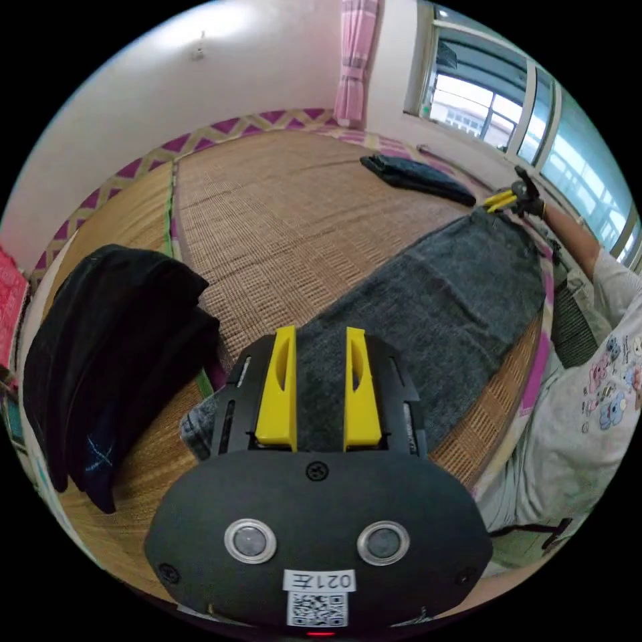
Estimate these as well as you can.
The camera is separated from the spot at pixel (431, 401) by 20.4 centimetres.
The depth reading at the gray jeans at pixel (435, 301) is 27.9 centimetres.
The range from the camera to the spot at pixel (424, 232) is 39.2 centimetres.
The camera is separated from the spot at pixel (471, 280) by 30.9 centimetres.
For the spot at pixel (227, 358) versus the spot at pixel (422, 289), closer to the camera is the spot at pixel (227, 358).
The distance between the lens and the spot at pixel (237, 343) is 22.8 centimetres.
